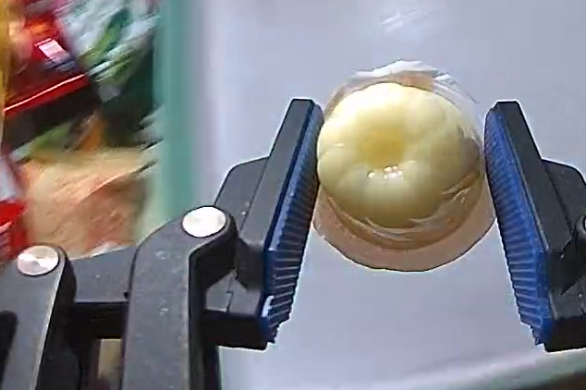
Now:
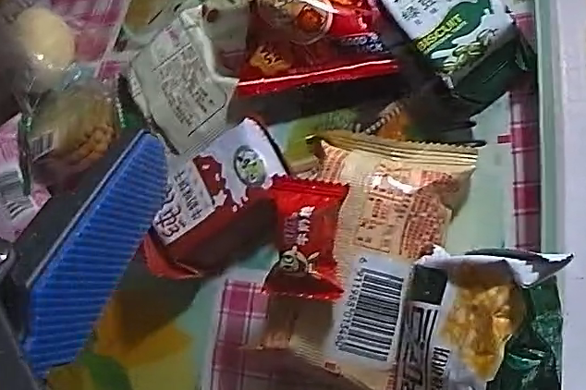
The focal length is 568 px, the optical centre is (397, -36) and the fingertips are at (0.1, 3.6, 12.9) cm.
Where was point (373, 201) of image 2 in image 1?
[52, 212]
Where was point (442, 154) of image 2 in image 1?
[113, 160]
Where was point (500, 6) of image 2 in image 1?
[145, 10]
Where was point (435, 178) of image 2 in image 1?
[102, 184]
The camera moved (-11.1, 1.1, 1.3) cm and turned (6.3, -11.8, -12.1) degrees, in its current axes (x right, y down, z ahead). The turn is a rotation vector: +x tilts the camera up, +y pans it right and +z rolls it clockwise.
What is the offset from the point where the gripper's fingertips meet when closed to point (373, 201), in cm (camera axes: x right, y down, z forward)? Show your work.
Match in image 1: (52, 212)
Lens distortion: too large to triangulate
Depth by eye ~ 18.7 cm
Right of the camera ~ -0.8 cm
Down from the camera ~ 8.3 cm
From the fingertips = (right, down, depth) - fingertips = (-0.8, 8.3, 18.7) - (0.1, 3.6, 12.9) = (-0.9, 4.7, 5.8) cm
Between the fingers? no
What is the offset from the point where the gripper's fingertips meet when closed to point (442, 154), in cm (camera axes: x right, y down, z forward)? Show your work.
Match in image 1: (113, 160)
Lens distortion: too large to triangulate
Depth by eye ~ 21.0 cm
Right of the camera ~ 1.7 cm
Down from the camera ~ 7.3 cm
From the fingertips = (right, down, depth) - fingertips = (1.7, 7.3, 21.0) - (0.1, 3.6, 12.9) = (1.6, 3.7, 8.1) cm
Between the fingers? no
